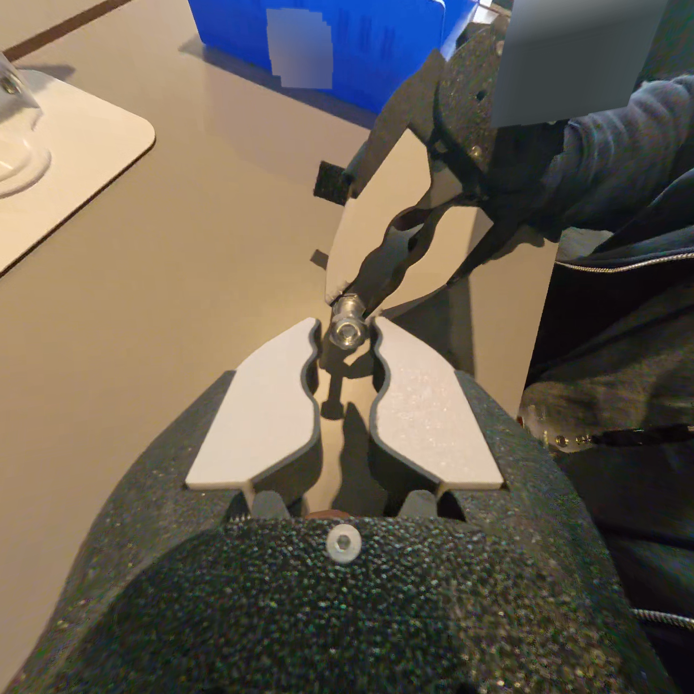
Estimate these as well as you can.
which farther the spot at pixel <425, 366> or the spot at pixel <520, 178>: spot at pixel <520, 178>
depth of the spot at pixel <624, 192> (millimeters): 258
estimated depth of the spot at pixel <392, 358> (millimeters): 99
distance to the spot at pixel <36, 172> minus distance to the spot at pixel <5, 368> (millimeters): 48
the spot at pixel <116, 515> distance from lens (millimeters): 56
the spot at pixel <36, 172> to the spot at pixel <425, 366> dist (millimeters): 353
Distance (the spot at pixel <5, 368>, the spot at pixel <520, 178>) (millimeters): 334
